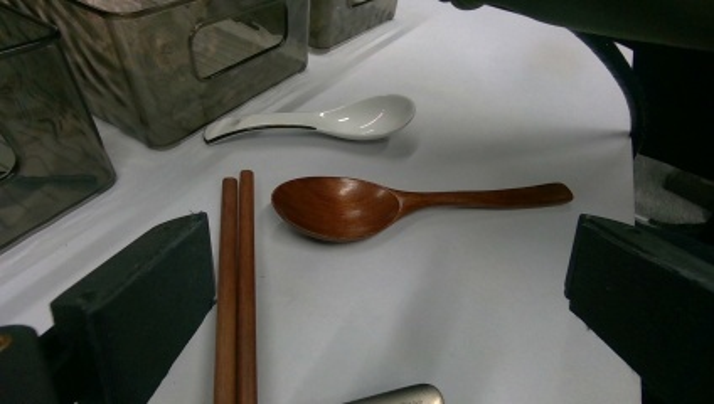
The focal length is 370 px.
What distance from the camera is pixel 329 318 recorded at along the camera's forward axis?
0.521 ft

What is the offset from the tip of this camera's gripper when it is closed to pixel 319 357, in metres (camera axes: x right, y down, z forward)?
(-0.025, 0.055, 0.033)

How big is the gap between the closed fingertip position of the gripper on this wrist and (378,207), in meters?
0.078

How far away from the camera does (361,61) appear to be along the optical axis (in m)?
0.329

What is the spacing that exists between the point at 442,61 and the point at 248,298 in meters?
0.298

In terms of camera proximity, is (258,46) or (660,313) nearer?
(660,313)

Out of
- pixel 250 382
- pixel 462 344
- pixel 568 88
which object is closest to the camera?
pixel 250 382

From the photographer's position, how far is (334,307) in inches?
6.41

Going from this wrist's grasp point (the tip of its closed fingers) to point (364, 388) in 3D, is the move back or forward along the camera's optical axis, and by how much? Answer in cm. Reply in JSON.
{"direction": "forward", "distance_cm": 2.8}

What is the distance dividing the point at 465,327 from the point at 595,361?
6.0cm

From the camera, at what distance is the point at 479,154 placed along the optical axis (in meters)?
0.259

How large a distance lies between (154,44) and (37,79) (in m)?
0.053

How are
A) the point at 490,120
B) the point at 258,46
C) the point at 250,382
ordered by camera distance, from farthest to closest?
the point at 490,120 > the point at 258,46 > the point at 250,382

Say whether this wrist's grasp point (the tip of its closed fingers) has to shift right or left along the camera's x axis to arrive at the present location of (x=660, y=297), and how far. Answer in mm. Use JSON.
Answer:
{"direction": "right", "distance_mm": 42}

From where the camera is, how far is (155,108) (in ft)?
0.645

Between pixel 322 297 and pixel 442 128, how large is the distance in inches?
6.56

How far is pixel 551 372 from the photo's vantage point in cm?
15.6

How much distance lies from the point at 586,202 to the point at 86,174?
28.9 cm

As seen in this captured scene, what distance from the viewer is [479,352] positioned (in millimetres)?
158

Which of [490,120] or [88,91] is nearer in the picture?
[88,91]

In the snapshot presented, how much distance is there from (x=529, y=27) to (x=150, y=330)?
52.6 centimetres

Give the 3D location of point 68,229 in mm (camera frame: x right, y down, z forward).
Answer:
(-136, 13, 171)

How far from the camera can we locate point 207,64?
8.37 inches

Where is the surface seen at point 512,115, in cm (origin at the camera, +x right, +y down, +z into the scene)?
(12.9, -7.2, 30.2)

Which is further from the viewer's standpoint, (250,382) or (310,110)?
(310,110)

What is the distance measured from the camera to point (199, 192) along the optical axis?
0.647 ft

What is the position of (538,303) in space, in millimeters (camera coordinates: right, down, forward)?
(89, 50, 179)
